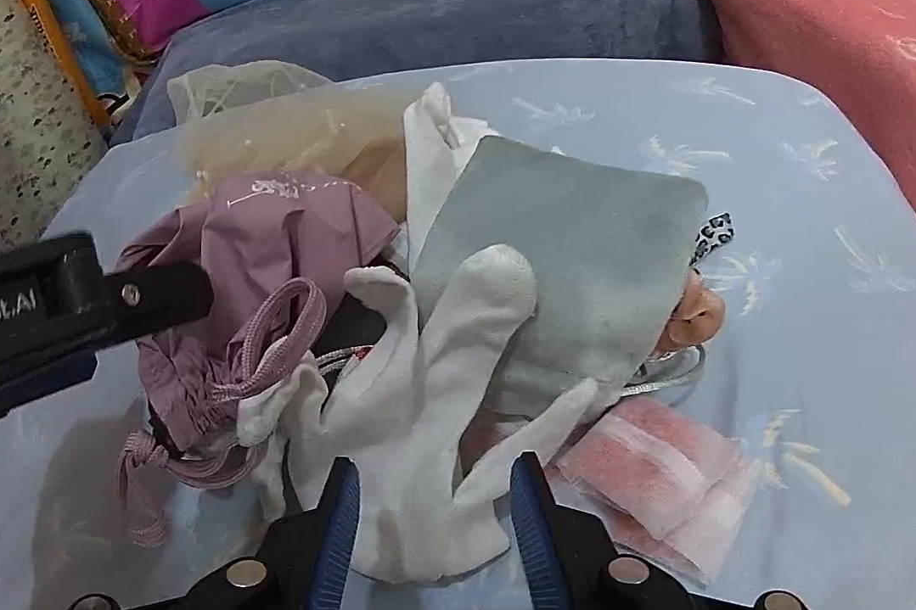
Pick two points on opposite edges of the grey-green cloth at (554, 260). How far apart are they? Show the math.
True size ~ 8.1 cm
Edge pixels: (505, 413), (586, 162)
Size in the image = sqrt((586 - 505)**2 + (413 - 162)**2) = 264 px
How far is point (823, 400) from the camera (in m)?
0.159
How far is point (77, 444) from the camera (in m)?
0.220
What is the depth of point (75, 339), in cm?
7.8
